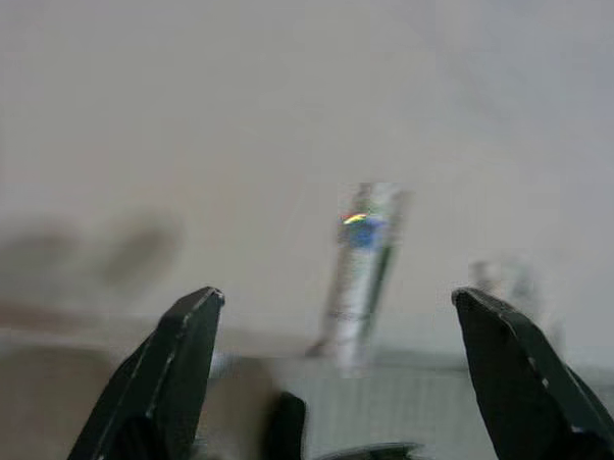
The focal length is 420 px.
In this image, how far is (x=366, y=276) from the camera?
0.323 meters

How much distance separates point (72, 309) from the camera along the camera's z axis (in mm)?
244

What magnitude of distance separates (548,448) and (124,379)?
73mm

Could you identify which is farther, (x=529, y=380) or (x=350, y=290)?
(x=350, y=290)

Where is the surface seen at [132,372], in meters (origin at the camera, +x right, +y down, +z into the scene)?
(-0.031, 0.025, 0.073)

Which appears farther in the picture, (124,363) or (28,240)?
(28,240)

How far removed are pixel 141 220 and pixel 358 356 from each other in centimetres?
20.1

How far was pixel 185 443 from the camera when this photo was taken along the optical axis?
8.2cm

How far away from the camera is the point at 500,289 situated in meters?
0.370

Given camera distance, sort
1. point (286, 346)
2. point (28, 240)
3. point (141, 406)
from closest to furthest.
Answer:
point (141, 406)
point (28, 240)
point (286, 346)

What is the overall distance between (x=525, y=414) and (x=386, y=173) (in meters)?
0.269

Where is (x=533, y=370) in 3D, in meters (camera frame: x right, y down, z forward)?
(0.040, 0.025, 0.073)

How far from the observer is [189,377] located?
0.278ft

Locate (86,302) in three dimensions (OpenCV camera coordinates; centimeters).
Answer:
(-13.1, 4.3, 24.5)

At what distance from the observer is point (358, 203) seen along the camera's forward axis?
320 millimetres

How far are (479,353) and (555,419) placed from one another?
0.028 metres

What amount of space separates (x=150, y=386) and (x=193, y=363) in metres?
0.017

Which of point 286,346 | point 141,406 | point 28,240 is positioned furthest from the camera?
point 286,346

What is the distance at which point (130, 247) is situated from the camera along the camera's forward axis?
0.255 m

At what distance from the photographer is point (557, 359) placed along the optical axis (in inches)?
2.97

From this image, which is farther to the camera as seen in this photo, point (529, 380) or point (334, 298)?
point (334, 298)

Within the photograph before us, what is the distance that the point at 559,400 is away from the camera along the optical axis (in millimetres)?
68
